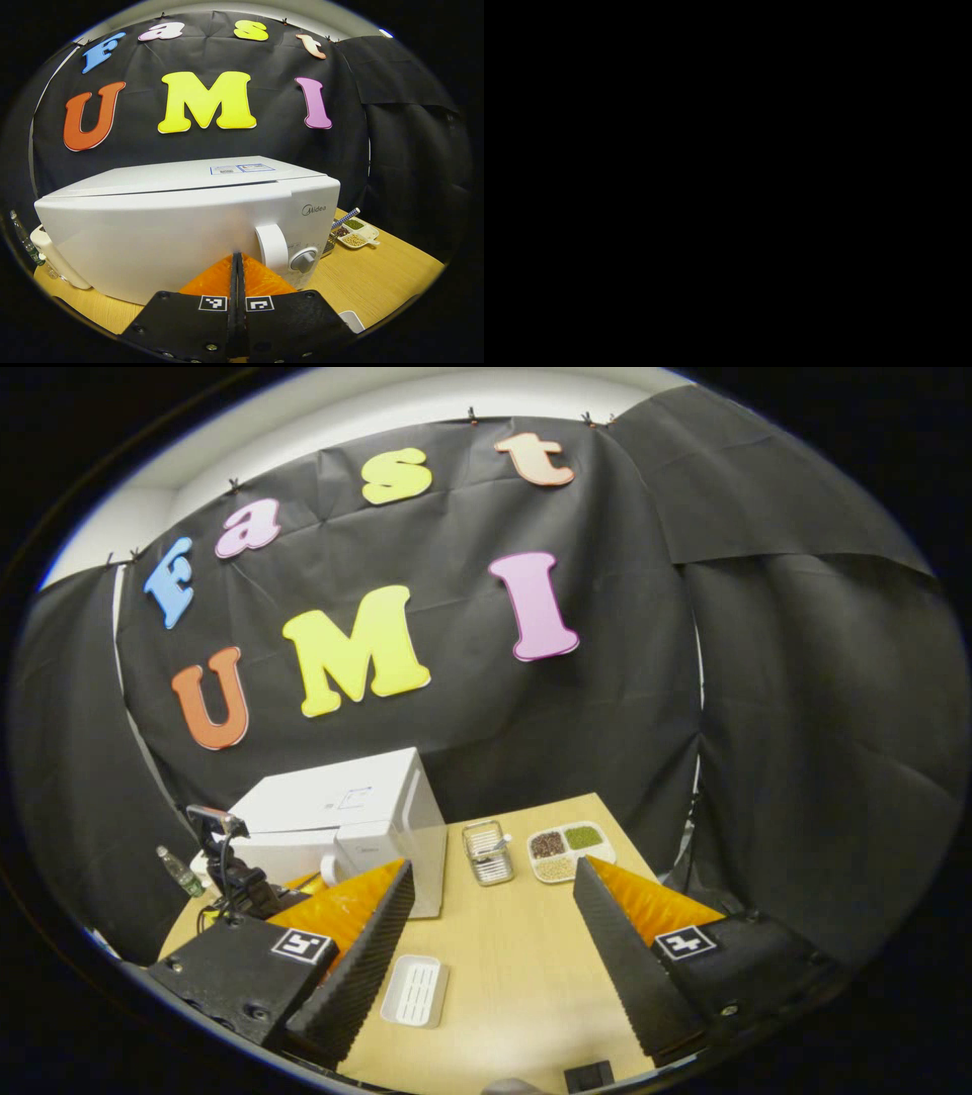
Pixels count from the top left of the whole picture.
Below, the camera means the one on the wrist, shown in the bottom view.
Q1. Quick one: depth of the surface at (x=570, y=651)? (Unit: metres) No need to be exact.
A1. 0.77 metres

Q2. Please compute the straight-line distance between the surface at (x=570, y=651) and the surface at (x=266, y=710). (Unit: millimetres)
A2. 843 millimetres

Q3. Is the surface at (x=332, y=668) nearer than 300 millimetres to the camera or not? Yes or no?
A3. no

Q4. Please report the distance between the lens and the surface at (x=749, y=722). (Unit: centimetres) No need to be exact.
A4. 64 centimetres

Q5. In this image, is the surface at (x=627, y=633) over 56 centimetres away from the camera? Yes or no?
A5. yes

